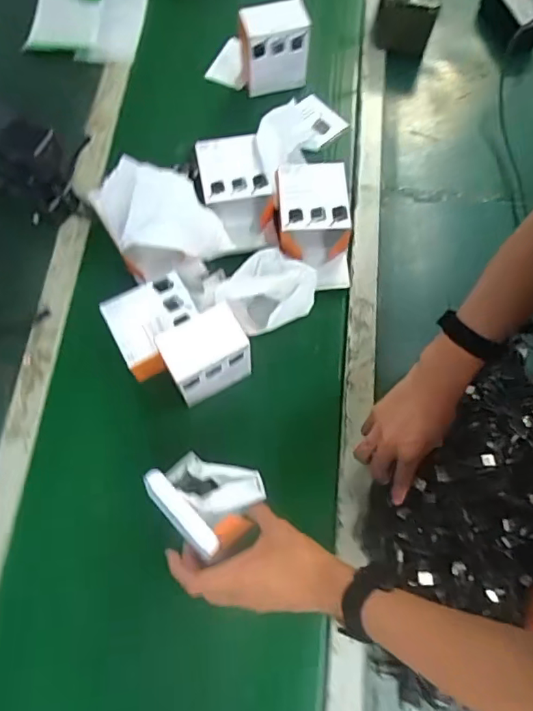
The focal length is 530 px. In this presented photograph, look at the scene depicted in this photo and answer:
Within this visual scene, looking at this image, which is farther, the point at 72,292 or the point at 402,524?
the point at 72,292

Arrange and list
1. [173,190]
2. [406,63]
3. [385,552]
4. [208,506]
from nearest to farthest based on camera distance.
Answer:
[208,506] → [385,552] → [173,190] → [406,63]

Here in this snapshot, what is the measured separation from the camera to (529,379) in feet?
2.289

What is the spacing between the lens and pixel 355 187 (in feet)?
2.695

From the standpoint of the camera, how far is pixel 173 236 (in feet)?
2.320

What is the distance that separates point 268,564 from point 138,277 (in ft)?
1.480

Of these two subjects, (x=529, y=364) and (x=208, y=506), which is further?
(x=529, y=364)

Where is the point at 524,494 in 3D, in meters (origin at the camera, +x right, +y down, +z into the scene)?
(0.294, 0.159, 0.604)

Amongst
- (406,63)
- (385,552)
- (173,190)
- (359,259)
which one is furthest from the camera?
(406,63)

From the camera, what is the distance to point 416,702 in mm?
570

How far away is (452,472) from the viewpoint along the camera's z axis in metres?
0.619

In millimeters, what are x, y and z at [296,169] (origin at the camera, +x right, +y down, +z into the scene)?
(43, -264, 755)

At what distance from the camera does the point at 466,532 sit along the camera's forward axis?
59.9 centimetres

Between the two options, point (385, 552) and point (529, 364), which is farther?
point (529, 364)

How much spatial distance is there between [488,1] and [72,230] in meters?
0.808

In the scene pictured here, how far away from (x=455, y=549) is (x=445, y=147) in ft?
1.955

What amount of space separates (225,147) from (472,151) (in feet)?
1.257

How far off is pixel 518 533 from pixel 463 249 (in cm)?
40.9

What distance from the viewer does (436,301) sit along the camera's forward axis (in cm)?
78.8

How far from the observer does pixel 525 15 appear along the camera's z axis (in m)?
0.918

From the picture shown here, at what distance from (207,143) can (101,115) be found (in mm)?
229

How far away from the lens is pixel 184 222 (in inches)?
27.80

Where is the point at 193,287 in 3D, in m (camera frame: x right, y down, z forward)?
(-0.104, -0.097, 0.756)
